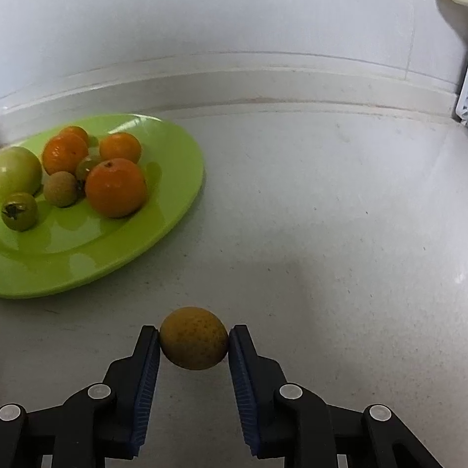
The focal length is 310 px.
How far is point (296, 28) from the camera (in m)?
0.28
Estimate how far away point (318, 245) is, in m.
0.19
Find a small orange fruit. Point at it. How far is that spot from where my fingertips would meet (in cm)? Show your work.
Where the fingertips would meet: pixel (196, 336), depth ≈ 12.9 cm
Small orange fruit: pixel (194, 337), depth ≈ 11.0 cm
Ahead = object depth − fingertip depth = 11.0 − 12.9 = -1.9 cm
Right of the fingertips ≈ -0.1 cm
Down from the fingertips ≈ -0.5 cm
Straight-line distance = √(ahead² + right² + down²) = √((-1.9)² + (-0.1)² + (-0.5)²) = 2.0 cm
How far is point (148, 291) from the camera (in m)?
0.17
